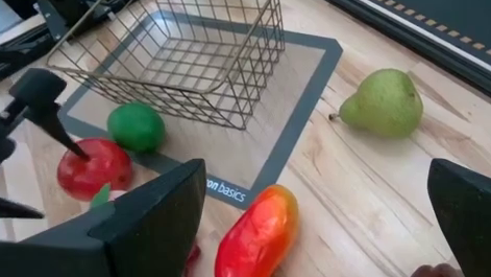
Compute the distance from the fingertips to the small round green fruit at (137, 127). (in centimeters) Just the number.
38.3
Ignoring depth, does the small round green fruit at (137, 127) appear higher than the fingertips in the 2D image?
yes
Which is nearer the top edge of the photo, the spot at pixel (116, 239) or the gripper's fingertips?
the gripper's fingertips
